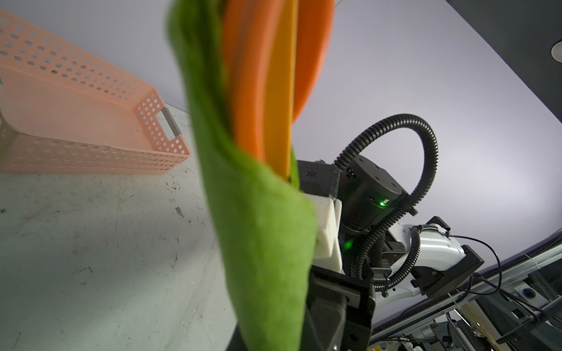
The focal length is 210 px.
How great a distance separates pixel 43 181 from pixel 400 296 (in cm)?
63.0

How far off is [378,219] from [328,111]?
0.66m

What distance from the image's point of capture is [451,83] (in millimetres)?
689

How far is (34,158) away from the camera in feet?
0.82

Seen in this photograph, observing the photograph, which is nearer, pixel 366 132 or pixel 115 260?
pixel 366 132

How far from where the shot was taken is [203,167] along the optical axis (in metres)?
0.06

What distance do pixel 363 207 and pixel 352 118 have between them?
0.65 m

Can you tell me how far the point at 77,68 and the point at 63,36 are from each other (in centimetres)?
12.8

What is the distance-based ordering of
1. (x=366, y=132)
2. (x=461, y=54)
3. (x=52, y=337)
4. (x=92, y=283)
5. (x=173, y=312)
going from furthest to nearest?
1. (x=461, y=54)
2. (x=173, y=312)
3. (x=92, y=283)
4. (x=52, y=337)
5. (x=366, y=132)

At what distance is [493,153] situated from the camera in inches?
26.12

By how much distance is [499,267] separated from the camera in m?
0.63

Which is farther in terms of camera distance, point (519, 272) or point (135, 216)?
point (519, 272)

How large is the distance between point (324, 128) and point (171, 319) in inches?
27.59

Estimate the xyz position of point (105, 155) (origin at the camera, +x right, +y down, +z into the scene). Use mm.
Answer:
(-277, -29, 317)

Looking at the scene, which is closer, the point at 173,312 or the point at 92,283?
the point at 92,283

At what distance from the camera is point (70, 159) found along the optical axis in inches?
11.15

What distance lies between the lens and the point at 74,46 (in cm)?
34.5

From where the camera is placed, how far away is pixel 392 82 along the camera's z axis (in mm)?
735

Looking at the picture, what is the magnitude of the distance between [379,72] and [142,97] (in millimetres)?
757

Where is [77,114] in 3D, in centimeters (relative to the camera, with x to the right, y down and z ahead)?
(-37.9, -10.6, 37.3)

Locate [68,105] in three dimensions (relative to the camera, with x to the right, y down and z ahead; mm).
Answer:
(-391, -120, 367)

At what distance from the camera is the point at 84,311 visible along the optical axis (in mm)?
244

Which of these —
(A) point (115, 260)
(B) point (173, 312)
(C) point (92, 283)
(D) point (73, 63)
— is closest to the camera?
(C) point (92, 283)
